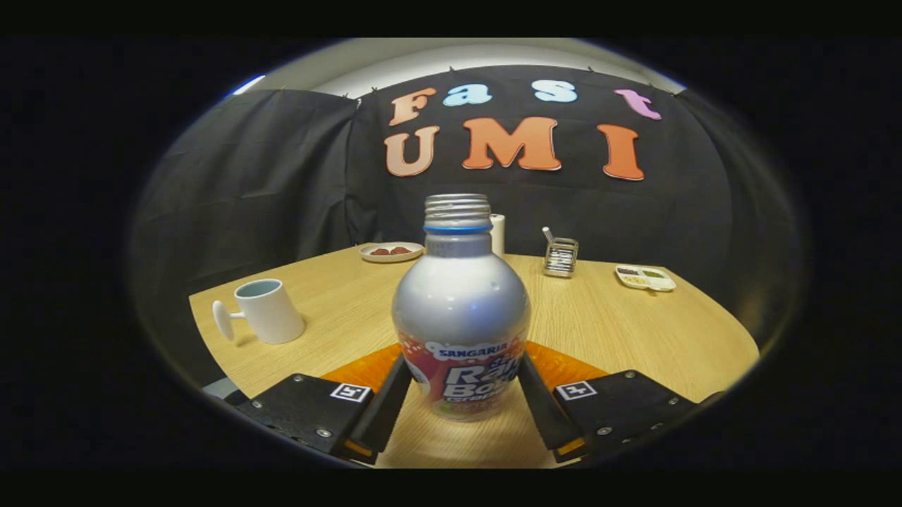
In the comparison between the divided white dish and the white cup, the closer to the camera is the white cup.
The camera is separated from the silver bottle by 3 inches.
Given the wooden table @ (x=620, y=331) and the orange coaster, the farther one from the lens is the wooden table.
